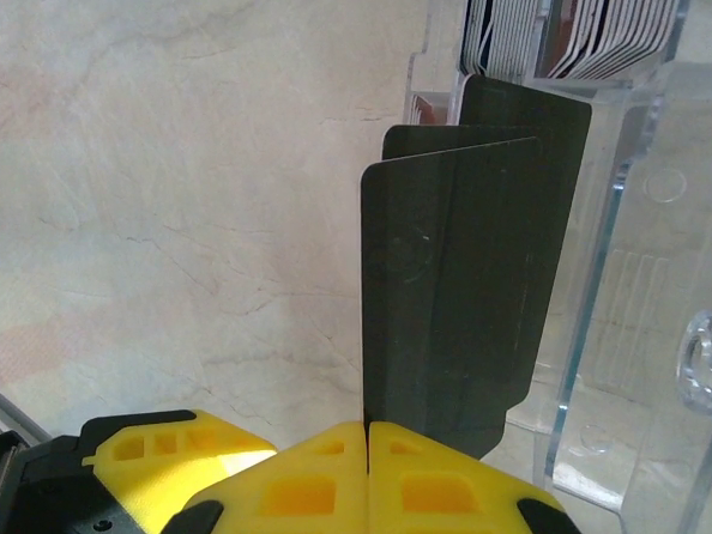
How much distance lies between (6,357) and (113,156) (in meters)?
0.29

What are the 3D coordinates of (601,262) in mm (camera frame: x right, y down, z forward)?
(88, -2, 167)

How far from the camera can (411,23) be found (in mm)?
186

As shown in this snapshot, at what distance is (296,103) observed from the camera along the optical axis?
8.75 inches

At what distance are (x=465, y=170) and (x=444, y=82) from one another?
105 millimetres

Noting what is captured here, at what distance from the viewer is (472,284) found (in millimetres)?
107

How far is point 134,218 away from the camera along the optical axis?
0.30m

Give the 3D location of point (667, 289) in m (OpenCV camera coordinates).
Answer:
(0.106, 0.008, 0.158)

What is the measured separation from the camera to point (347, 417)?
24.4 centimetres

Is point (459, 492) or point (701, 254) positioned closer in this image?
point (459, 492)

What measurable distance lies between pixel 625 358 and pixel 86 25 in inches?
13.57

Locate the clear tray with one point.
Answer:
(617, 272)

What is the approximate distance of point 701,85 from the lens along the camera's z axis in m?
0.14

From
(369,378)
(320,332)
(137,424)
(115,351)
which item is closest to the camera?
(369,378)

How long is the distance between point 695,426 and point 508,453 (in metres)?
0.07

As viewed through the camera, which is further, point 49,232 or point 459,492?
point 49,232

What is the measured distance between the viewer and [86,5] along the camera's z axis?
0.29 meters

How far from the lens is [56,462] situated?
156 mm

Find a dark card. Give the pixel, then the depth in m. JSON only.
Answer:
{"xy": [462, 295], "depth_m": 0.105}
